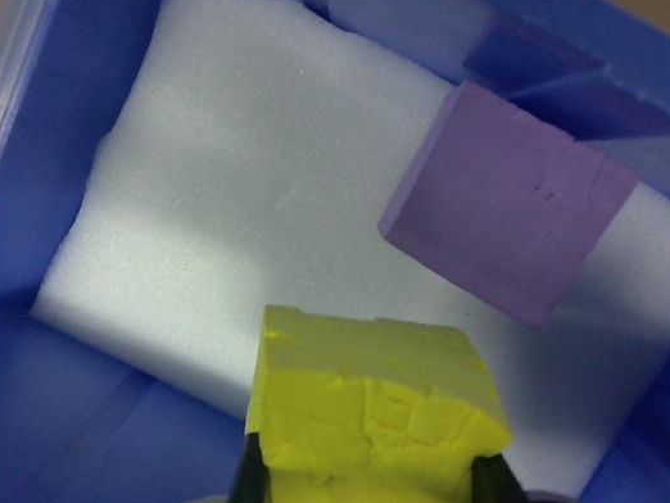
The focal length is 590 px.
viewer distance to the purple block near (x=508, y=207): 19 cm
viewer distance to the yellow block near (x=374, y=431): 13 cm
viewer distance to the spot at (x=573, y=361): 25 cm
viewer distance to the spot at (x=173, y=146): 24 cm
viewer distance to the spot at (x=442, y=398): 13 cm
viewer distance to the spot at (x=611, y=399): 26 cm
